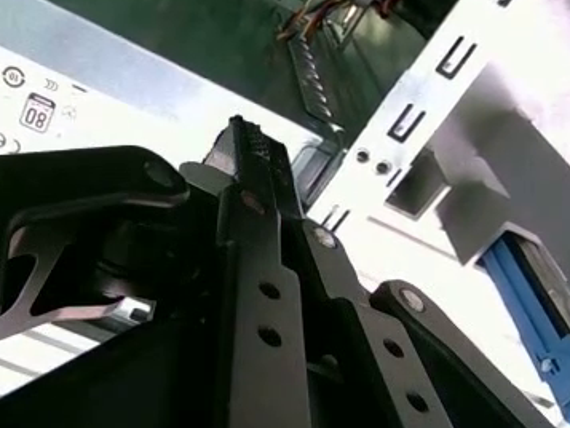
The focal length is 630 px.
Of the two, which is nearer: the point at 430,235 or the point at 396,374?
the point at 396,374

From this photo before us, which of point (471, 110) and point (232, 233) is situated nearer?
point (232, 233)

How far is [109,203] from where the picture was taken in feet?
0.321

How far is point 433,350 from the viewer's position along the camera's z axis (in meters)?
0.108

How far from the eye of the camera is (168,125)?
7.54 inches

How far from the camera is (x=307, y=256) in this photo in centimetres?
11.8

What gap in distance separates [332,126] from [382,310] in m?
0.102

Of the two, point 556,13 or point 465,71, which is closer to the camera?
point 465,71

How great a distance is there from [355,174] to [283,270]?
95mm

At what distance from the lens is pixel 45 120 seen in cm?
18.7

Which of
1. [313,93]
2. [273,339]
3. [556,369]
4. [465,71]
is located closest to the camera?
[273,339]

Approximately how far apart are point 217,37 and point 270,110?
0.049m

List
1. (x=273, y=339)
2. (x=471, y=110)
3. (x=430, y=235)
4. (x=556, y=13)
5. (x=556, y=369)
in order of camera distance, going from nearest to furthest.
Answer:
(x=273, y=339), (x=556, y=369), (x=556, y=13), (x=471, y=110), (x=430, y=235)

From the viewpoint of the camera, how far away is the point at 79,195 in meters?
0.095

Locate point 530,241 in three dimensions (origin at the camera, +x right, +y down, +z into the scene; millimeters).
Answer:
(134, 15, 368)

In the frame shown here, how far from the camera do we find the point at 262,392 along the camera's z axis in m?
0.073

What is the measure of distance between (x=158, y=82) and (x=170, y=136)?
18mm

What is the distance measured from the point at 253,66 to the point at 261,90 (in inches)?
0.76

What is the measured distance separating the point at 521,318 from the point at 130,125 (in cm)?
23.0

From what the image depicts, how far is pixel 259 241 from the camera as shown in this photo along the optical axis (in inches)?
4.16

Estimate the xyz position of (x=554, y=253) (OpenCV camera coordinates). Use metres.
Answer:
(0.117, 0.017, 0.292)

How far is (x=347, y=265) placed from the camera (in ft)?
0.396

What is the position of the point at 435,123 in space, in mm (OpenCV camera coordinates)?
(41, -25, 182)
